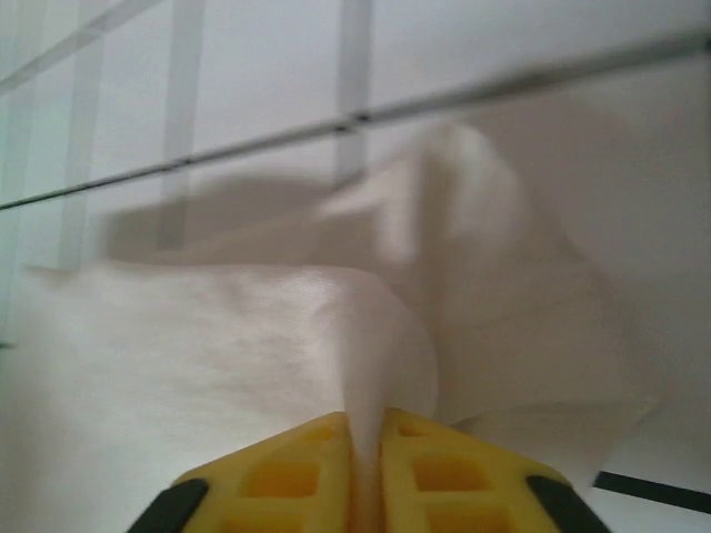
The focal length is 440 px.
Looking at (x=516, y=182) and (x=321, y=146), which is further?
(x=321, y=146)

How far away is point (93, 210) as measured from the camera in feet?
0.797

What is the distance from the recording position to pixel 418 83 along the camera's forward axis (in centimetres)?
13.7

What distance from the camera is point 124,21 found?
0.800 ft

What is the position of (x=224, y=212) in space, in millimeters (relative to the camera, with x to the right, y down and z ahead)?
(-54, -24, 181)

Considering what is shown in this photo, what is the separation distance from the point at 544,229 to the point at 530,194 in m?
0.010

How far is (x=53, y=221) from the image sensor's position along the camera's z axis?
0.885ft

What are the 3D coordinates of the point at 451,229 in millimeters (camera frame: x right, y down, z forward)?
(27, -12, 123)

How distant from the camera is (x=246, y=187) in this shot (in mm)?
176

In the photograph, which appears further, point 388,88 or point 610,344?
point 388,88

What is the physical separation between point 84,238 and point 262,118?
142mm

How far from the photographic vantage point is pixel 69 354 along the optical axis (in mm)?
232

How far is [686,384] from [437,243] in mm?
66

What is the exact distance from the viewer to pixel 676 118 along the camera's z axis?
0.325 feet

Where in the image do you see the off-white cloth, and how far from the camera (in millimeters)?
[223,334], 164 millimeters

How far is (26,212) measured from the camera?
294 mm

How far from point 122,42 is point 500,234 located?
0.242m

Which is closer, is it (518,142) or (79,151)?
(518,142)
